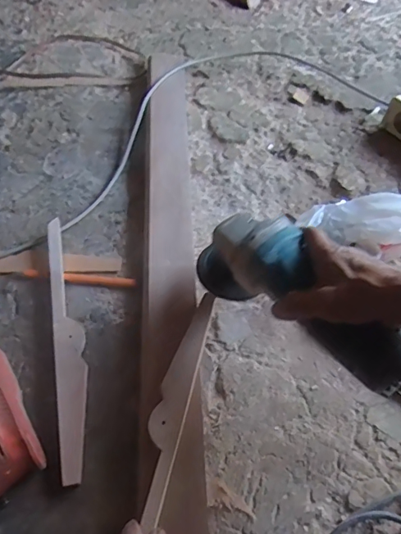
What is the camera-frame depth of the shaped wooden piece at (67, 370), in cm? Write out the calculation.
Edges: (58, 218), (74, 486)
Actual size across the line of sight ≈ 33.4 cm
Size in the image = √((74 - 58)² + (486 - 218)²) = 268 px
Focal length ≈ 480 px
Distance = focal length × actual size / size in the image = 480 × 33.4 / 268 = 59.8 cm
